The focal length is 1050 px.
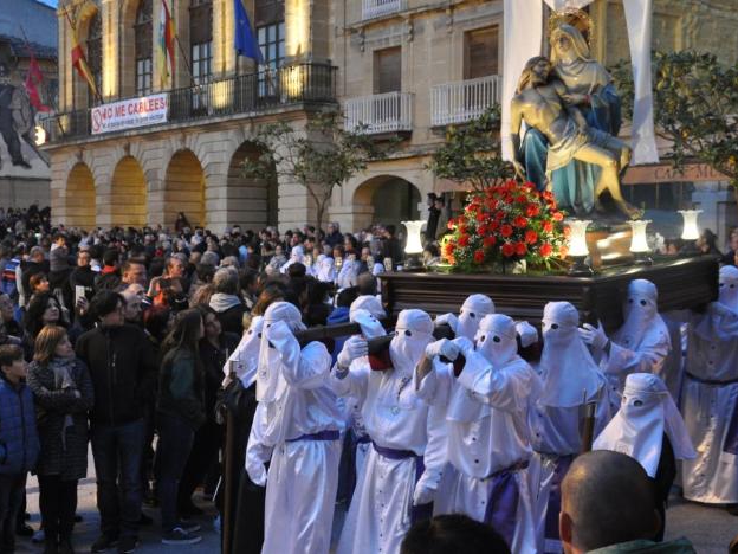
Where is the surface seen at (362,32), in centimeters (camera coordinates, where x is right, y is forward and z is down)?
(-18, 2856, -664)

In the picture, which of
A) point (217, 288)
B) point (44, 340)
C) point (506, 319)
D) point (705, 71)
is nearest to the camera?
point (506, 319)

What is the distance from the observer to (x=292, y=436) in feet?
21.0

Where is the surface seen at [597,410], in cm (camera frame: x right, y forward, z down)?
(150, 693, 87)

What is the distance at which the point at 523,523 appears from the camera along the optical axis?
6.22m

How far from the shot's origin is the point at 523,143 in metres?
10.1

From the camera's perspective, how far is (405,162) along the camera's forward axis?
27.4m

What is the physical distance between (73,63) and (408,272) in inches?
1201

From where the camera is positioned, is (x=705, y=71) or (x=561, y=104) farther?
(x=705, y=71)

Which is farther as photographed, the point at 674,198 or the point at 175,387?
the point at 674,198

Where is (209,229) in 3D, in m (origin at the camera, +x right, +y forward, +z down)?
(-5.03, 32.98, -1.51)

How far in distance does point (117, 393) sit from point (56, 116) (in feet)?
115

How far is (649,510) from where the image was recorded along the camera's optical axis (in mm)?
3188

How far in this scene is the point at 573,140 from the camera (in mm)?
9628

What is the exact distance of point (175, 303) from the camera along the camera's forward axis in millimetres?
10750

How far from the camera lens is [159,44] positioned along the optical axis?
32765mm

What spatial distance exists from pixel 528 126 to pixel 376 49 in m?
19.1

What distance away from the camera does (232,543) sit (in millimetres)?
6697

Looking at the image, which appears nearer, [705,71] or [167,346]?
[167,346]

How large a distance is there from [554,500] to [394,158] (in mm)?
21108

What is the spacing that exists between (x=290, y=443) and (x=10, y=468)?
1976mm

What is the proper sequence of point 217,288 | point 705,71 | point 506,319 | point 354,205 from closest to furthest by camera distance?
point 506,319, point 217,288, point 705,71, point 354,205

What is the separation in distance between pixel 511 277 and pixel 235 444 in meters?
2.42
